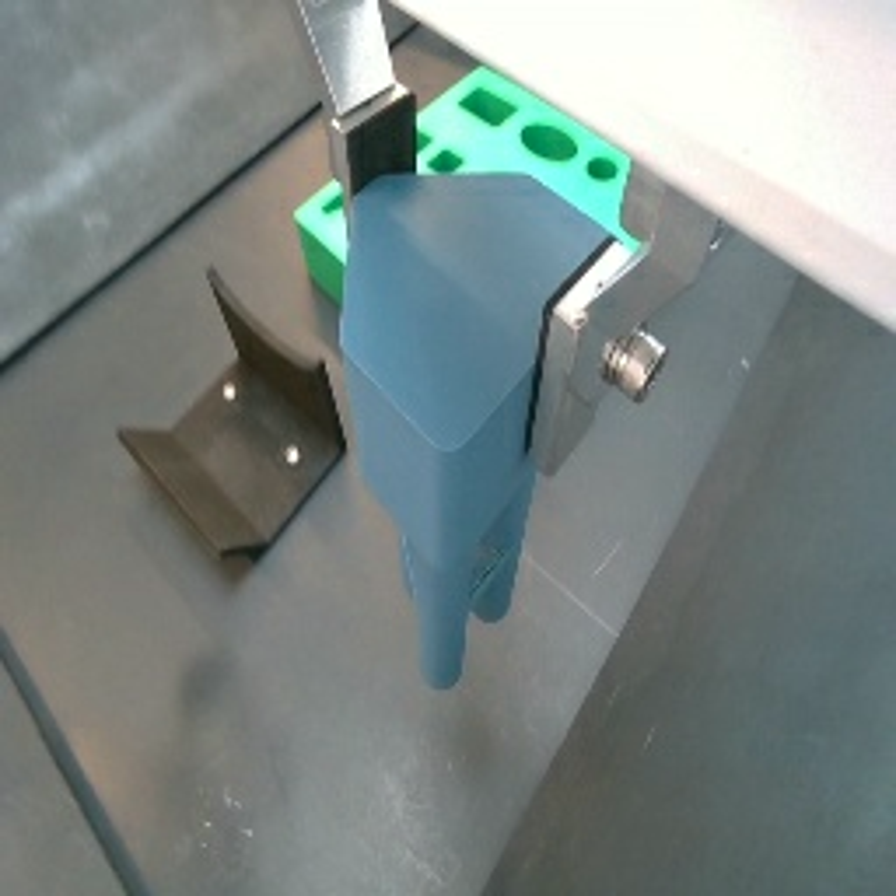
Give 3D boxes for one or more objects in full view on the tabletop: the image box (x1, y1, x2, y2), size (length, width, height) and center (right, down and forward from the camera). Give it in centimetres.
1. black curved bracket: [119, 270, 346, 556], [11.9, 10.4, 5.8], [-15.2, -0.9, 38.0] cm

